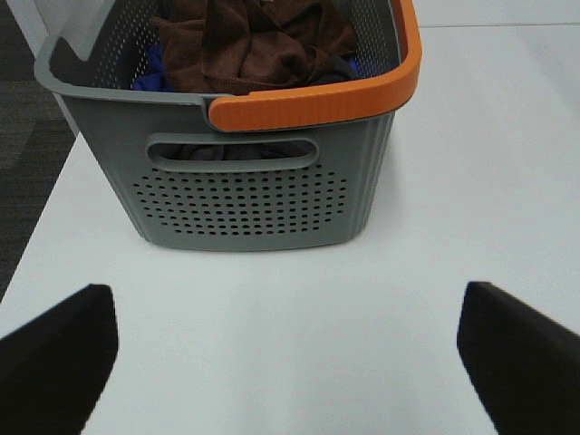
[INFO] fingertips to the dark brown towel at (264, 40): 39.1 cm
